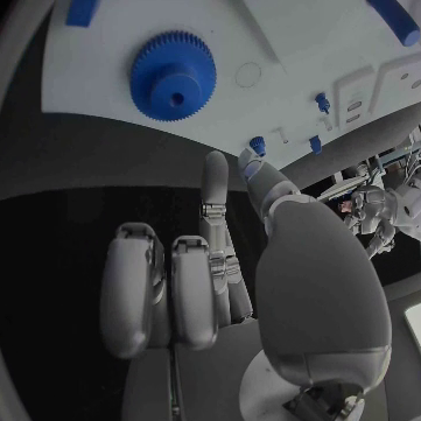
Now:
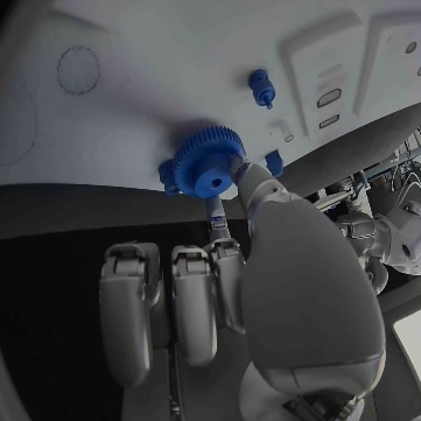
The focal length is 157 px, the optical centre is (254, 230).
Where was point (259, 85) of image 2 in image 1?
[322, 102]
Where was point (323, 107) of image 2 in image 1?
[351, 111]
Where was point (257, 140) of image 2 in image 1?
[308, 128]
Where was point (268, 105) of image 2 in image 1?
[326, 112]
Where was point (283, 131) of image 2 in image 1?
[326, 124]
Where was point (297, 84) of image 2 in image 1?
[339, 101]
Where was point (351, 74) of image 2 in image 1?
[368, 93]
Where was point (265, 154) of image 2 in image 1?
[309, 138]
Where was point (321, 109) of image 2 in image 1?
[349, 111]
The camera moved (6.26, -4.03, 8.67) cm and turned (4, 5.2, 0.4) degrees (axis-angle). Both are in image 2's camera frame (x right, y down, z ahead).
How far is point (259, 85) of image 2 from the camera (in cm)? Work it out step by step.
Match in image 1: (322, 102)
Lens distortion: too large to triangulate
Depth by eye ≈ 8.0 cm
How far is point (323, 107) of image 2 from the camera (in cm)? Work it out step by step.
Match in image 1: (351, 111)
Lens distortion: too large to triangulate
Depth by eye ≈ 11.9 cm
